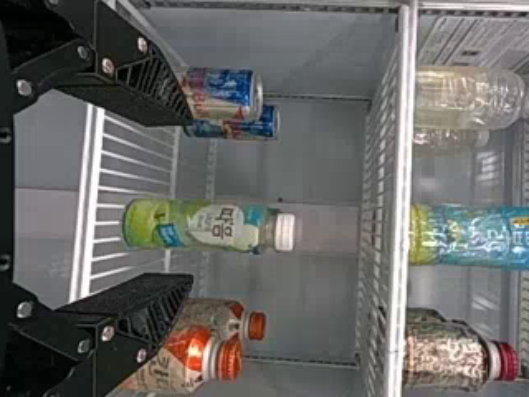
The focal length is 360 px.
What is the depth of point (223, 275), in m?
0.660
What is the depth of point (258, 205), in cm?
38.9
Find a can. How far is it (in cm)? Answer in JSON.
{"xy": [222, 91], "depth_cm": 36.1}
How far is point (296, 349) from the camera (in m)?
0.644
